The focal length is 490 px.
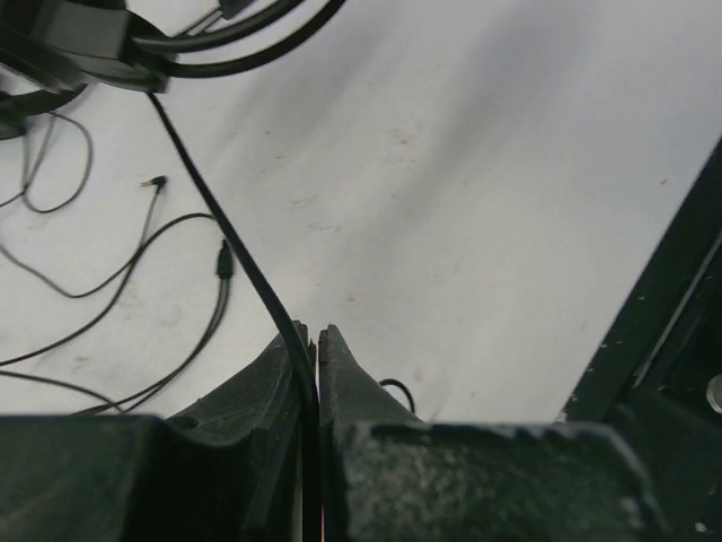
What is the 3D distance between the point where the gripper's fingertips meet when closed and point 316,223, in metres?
0.29

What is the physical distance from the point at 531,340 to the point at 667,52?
0.28m

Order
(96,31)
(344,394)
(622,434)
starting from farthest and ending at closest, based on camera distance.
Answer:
(622,434), (96,31), (344,394)

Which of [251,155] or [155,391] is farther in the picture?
[251,155]

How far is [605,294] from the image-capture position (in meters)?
0.38

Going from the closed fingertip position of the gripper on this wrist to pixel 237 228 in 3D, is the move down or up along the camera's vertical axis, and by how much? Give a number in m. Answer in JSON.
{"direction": "up", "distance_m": 0.057}

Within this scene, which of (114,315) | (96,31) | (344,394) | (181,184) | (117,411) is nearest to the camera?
(344,394)

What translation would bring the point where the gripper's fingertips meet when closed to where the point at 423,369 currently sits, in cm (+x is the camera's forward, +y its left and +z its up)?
(22.9, -6.2, -5.7)

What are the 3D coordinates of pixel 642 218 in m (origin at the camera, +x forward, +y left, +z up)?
(0.391, -0.218, 0.041)

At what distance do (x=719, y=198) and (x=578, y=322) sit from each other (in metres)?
0.15

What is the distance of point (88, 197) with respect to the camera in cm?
47.4

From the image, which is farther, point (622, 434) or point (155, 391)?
point (155, 391)

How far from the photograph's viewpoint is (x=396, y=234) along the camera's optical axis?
415 mm

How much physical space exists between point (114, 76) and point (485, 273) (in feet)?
0.96

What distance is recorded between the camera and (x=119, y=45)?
0.19 m

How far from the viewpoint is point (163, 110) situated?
491 millimetres

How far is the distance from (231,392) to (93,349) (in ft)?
1.31

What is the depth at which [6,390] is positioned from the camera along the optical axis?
1.384 ft

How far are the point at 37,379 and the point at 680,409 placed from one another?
1.694 ft

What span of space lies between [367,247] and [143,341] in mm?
212

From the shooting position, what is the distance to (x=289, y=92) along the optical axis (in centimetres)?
47.7

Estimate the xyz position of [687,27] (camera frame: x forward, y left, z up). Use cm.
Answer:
(43.6, -28.0, 20.9)

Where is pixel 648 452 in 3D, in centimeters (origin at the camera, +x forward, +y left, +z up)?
(34.0, -19.5, -12.3)

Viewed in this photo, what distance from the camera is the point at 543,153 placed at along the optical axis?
0.42 meters

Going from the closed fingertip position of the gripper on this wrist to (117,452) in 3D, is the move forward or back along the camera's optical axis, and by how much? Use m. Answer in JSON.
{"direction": "back", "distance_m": 0.117}

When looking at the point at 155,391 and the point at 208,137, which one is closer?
the point at 155,391

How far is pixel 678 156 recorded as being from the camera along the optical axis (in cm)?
40.2
